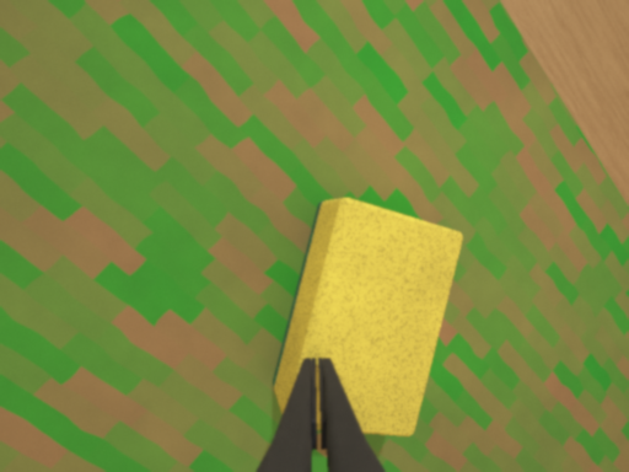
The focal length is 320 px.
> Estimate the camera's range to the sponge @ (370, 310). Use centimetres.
Approx. 14.9 centimetres
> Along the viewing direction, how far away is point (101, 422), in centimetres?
Approx. 15.5 centimetres
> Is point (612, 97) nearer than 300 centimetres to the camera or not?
Yes
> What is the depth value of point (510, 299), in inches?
Approx. 8.7 inches
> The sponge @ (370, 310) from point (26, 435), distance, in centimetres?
Approx. 16.8 centimetres
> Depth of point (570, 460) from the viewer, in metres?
Approx. 0.247 metres
